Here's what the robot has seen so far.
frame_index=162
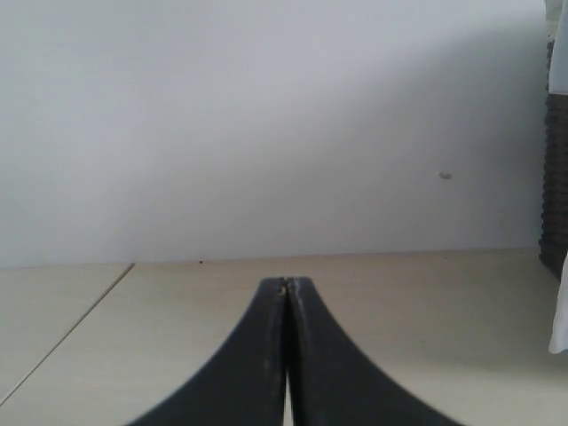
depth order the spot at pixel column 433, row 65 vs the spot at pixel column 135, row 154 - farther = The spot at pixel column 135, row 154
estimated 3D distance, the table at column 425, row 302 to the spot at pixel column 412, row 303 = 2 centimetres
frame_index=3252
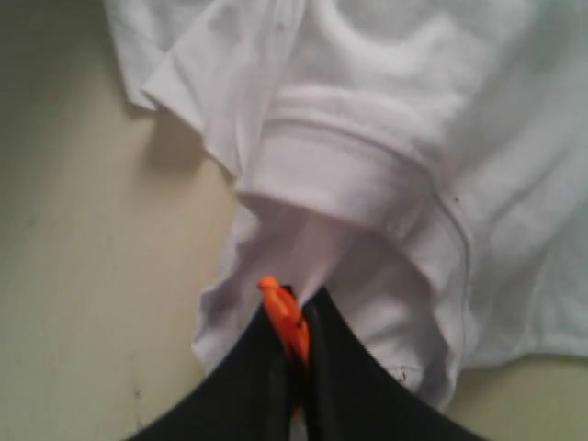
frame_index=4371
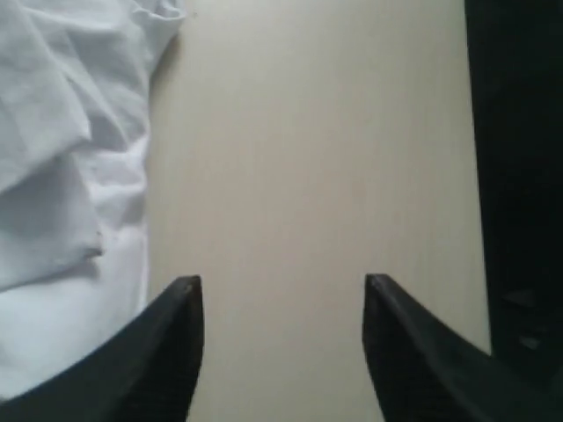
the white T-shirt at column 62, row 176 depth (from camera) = 16 centimetres
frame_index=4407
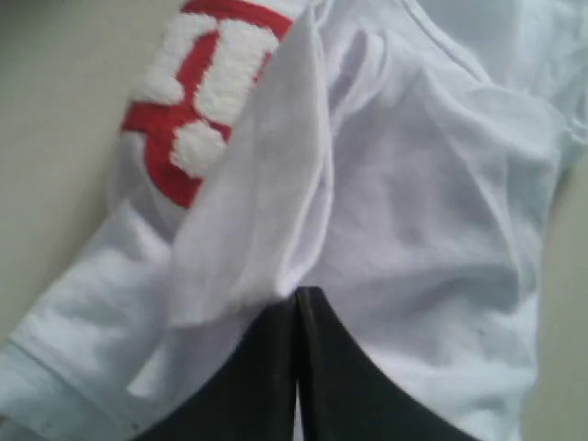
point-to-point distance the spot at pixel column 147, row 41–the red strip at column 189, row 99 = 10 centimetres
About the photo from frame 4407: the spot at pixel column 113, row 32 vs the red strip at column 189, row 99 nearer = The red strip at column 189, row 99
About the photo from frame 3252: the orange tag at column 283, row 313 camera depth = 10 centimetres
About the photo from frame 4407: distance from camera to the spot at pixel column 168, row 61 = 17 centimetres
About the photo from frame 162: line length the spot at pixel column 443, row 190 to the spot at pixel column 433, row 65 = 18 centimetres
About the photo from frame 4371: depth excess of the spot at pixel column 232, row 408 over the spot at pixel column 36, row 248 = 4 centimetres
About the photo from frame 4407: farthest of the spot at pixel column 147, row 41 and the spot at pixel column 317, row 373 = The spot at pixel column 147, row 41
